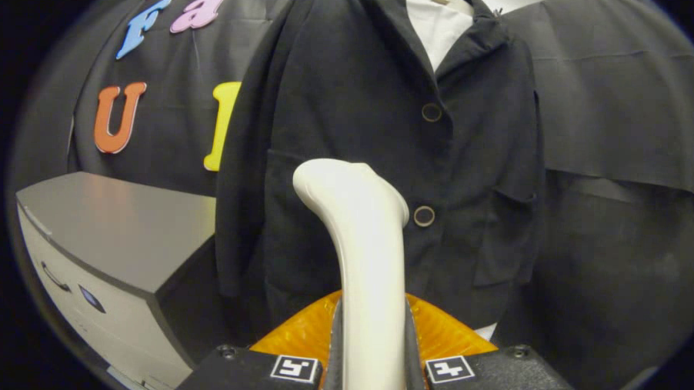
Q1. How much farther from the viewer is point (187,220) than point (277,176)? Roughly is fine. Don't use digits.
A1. Seven centimetres.

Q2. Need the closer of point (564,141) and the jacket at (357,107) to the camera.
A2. The jacket at (357,107).

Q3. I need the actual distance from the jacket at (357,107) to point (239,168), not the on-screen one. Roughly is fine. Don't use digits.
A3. Fifteen centimetres.

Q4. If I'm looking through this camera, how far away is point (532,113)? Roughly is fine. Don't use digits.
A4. Twenty-seven centimetres.

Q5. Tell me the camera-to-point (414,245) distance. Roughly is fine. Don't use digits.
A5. Twenty-six centimetres.

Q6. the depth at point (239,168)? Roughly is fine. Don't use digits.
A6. Twenty-seven centimetres.

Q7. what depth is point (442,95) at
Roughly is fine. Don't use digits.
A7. Twenty-five centimetres.

